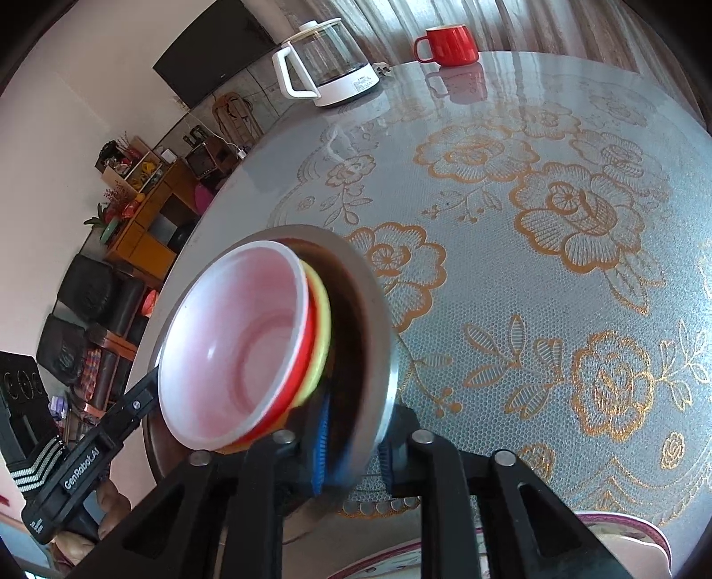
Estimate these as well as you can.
The camera is separated from the point at (577,340) by 4.0 in.
The 3D distance between the point at (502,362) and the point at (350,544) comes to 4.6 in.
The point at (298,154) sits 13.2 in from the camera.
Of the point at (223,379) and the point at (502,362), the one with the larger depth is the point at (223,379).
Seen from the camera, the point at (494,397) lies at a depth of 4.3 in.
Measured from the camera, the point at (350,544) is 3.9 in away.
The distance between the camera and the point at (384,316) comes out to 4.2 in.
